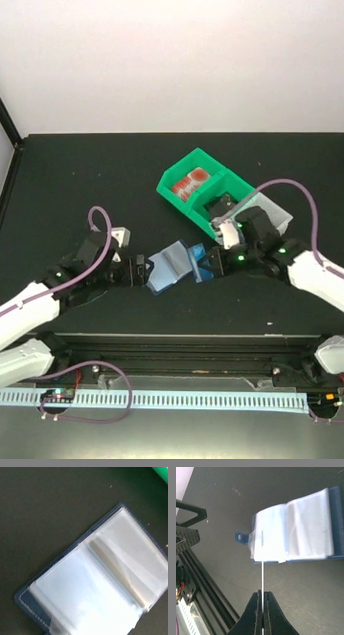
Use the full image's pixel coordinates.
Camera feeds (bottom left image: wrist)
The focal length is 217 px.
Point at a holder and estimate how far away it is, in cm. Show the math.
Location: (95, 586)
Edge pixels: (63, 554), (130, 630)
Size in the image = √((130 − 63)² + (630 − 554)²) = 101 px
Real size ≈ 10.0 cm
Depth = focal length × real size ÷ size in the image = 217 × 10.0 ÷ 101 = 21.5 cm
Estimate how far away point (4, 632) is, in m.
0.177
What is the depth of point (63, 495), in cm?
22.2
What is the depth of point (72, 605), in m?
0.195
